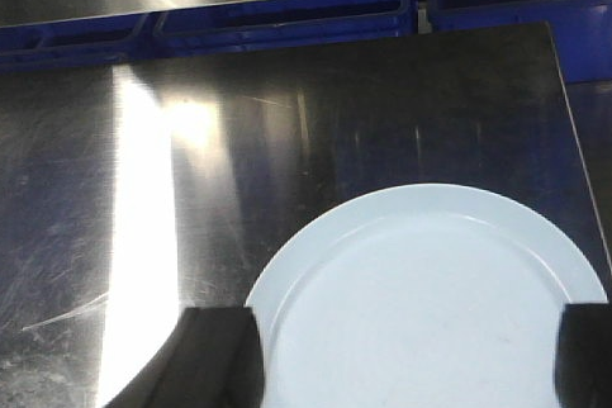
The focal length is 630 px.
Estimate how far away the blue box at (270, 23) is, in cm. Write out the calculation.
Physical size ≈ 42.3 cm
Edge pixels: (155, 35), (416, 9)
Size in the image = √((416 − 155)² + (35 − 9)²) = 262 px
Depth = focal length × physical size ÷ size in the image = 630 × 42.3 ÷ 262 = 101.7 cm
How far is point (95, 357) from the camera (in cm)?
33.9
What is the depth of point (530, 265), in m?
0.342
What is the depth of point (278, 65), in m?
0.508
